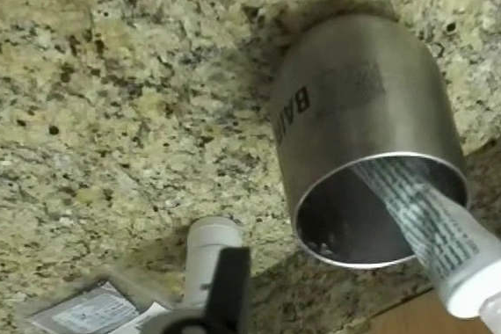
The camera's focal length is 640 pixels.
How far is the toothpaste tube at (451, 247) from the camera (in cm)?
26.8
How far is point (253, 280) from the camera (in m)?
0.51
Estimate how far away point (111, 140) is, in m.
0.38
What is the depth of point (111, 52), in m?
0.33
